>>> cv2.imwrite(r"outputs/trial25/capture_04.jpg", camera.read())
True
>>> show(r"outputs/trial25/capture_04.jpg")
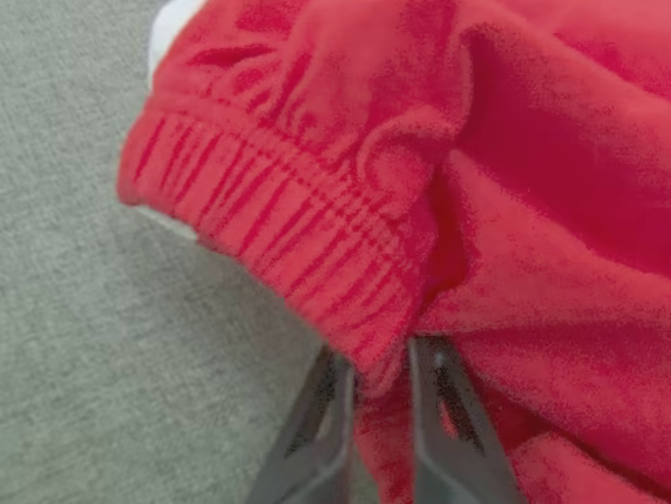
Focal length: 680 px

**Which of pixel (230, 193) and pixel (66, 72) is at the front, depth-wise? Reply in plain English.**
Between pixel (230, 193) and pixel (66, 72), the one more in the foreground is pixel (230, 193).

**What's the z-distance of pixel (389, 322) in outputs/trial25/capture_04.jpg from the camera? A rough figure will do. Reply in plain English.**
From where the picture was taken, pixel (389, 322) in outputs/trial25/capture_04.jpg is about 9 cm away.

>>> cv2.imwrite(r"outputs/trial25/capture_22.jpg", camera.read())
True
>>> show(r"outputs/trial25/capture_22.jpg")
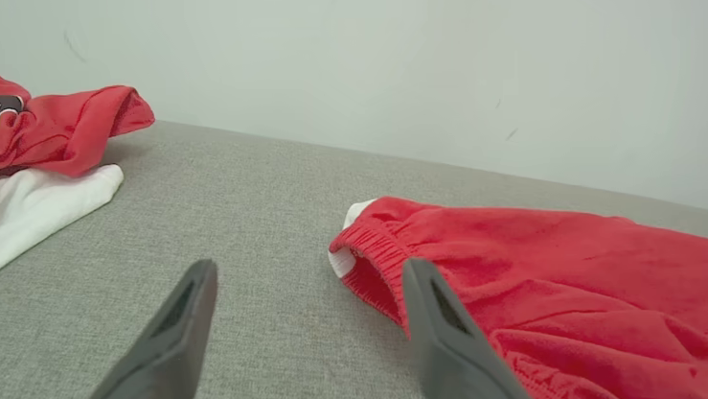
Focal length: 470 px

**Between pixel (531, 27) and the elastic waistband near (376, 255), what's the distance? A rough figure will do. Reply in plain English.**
Going straight from pixel (531, 27) to the elastic waistband near (376, 255) covers 47 cm.

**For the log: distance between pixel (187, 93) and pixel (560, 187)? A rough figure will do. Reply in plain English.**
Measured in 3D, the distance from pixel (187, 93) to pixel (560, 187) is 42 cm.

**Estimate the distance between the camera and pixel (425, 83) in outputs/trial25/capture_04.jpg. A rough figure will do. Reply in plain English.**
The estimated depth of pixel (425, 83) in outputs/trial25/capture_04.jpg from the camera is 9 cm.

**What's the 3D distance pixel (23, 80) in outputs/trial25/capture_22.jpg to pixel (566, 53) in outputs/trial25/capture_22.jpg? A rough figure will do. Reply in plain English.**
The distance separating pixel (23, 80) in outputs/trial25/capture_22.jpg and pixel (566, 53) in outputs/trial25/capture_22.jpg is roughly 65 cm.

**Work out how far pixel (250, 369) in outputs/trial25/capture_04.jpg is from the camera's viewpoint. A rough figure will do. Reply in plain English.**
The image puts pixel (250, 369) in outputs/trial25/capture_04.jpg at a depth of 12 cm.

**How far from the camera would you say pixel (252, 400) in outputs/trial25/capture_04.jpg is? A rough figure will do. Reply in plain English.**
Pixel (252, 400) in outputs/trial25/capture_04.jpg lies at roughly 11 cm from the camera.

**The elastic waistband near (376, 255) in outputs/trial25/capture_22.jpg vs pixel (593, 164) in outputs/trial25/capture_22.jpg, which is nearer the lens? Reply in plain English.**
Between the elastic waistband near (376, 255) in outputs/trial25/capture_22.jpg and pixel (593, 164) in outputs/trial25/capture_22.jpg, the one more in the foreground is the elastic waistband near (376, 255) in outputs/trial25/capture_22.jpg.

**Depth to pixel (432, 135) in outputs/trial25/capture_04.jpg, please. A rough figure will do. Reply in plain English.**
Relative to the camera, pixel (432, 135) in outputs/trial25/capture_04.jpg sits at a depth of 9 cm.

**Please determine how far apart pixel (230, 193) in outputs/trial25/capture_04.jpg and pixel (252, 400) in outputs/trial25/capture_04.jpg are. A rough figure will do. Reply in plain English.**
Measured point to point, pixel (230, 193) in outputs/trial25/capture_04.jpg and pixel (252, 400) in outputs/trial25/capture_04.jpg are 4 cm apart.

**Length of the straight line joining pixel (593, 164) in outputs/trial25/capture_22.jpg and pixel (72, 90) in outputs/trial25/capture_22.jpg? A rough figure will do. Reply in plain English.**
In the real scene, pixel (593, 164) in outputs/trial25/capture_22.jpg and pixel (72, 90) in outputs/trial25/capture_22.jpg are separated by 67 cm, point to point.

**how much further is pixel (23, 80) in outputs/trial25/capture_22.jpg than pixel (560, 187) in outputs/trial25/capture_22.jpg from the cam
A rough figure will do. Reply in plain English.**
From the viewpoint, pixel (23, 80) in outputs/trial25/capture_22.jpg is farther than pixel (560, 187) in outputs/trial25/capture_22.jpg by approximately 9 cm.

